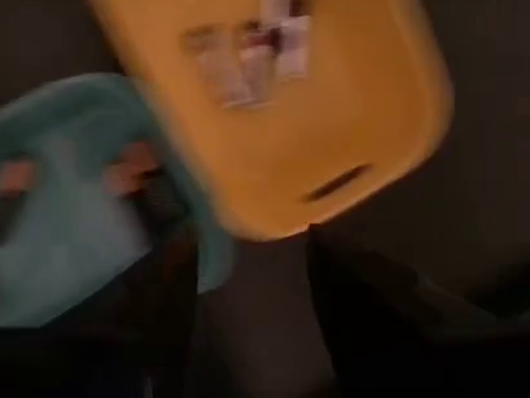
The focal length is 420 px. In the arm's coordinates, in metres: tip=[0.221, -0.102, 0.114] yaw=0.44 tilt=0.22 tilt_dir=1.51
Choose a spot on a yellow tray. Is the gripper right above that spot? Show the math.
Yellow tray: pixel (357, 118)
Going straight down, the gripper lands at: (219, 186)
Error right in the image ≈ 0.078 m
Error up in the image ≈ 0.024 m
Image right, in the arm's axes = (cos(yaw), sin(yaw)) = (cos(0.44), sin(0.44)) = (0.905, 0.426)
Image up, in the arm's axes = (-sin(yaw), cos(yaw)) = (-0.426, 0.905)
Move = error right × image right + error up × image up = 0.078 × (0.905, 0.426) + 0.024 × (-0.426, 0.905) = (0.060, 0.055) m
Goal = tip + move = (0.221, -0.102) + (0.060, 0.055) = (0.281, -0.047) m
Distance to move = √(0.060² + 0.055²) = 0.081 m
Lined up (within 0.02 m)? 0.081 ≥ 0.02, so no
